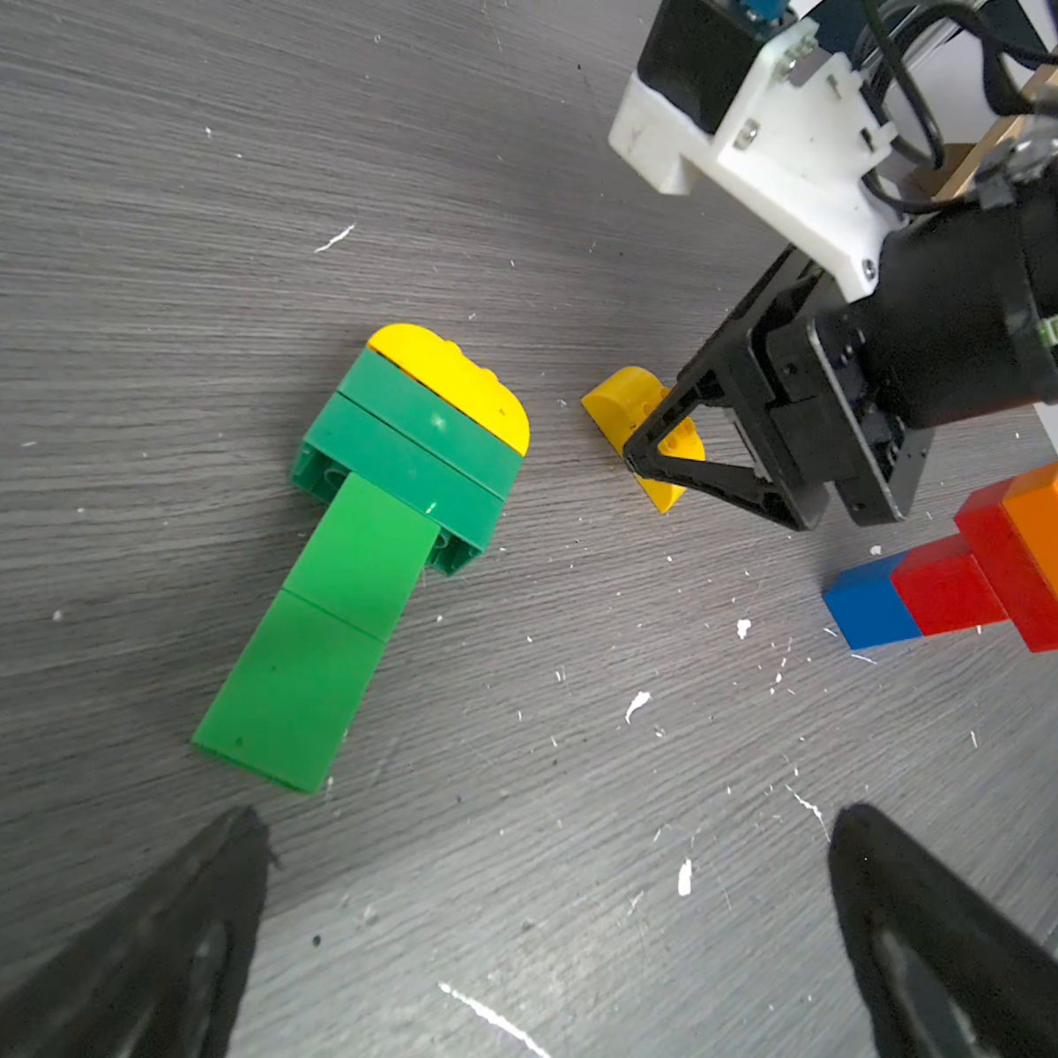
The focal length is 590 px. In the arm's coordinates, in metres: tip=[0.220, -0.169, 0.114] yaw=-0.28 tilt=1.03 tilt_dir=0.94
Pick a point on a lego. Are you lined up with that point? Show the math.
Lego: pixel (942, 585)
Spot straight below the gripper: (367, 835)
Error right in the image: about 0.233 m
Error up in the image: about 0.093 m
Image right, in the arm's axes = (cos(yaw), sin(yaw)) = (cos(-0.28), sin(-0.28)) = (0.961, -0.276)
Image up, in the arm's axes = (-sin(yaw), cos(yaw)) = (0.276, 0.961)
Move = error right * image right + error up * image up = 0.233 * (0.961, -0.276) + 0.093 * (0.276, 0.961) = (0.250, 0.025) m
Target = tip + move = (0.220, -0.169) + (0.250, 0.025) = (0.470, -0.144) m
Distance to move = sqrt(0.250^2 + 0.025^2) = 0.251 m
Lined up (within 0.02 m)? 0.251 >= 0.02, so no
